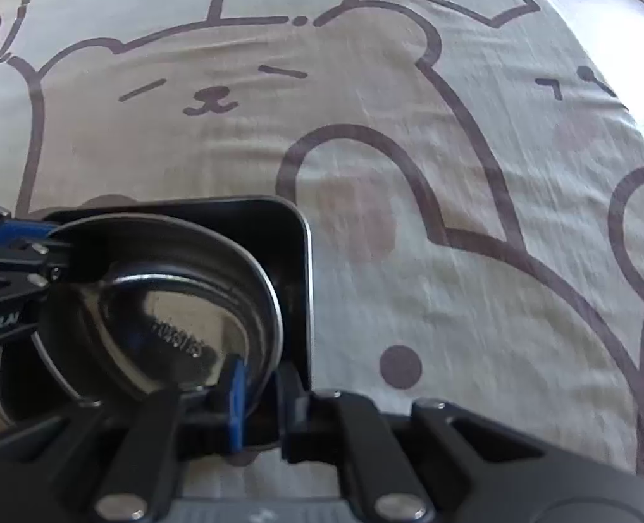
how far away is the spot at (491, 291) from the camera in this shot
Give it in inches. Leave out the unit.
9.3
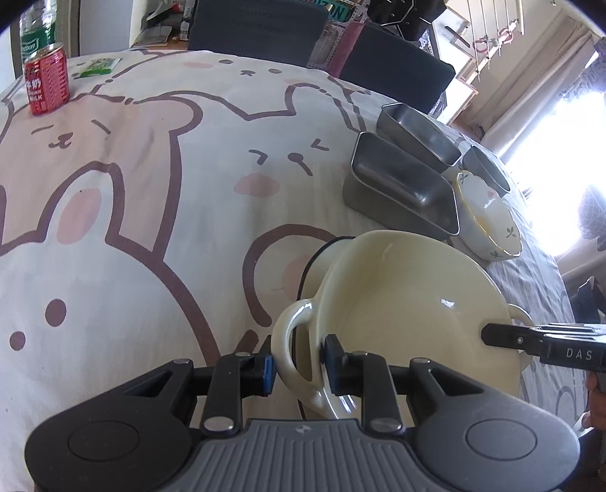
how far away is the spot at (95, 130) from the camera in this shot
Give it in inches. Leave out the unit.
8.8
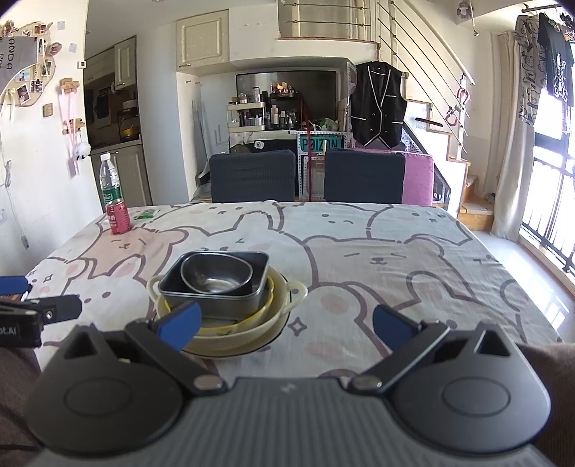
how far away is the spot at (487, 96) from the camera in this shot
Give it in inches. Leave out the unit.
79.4
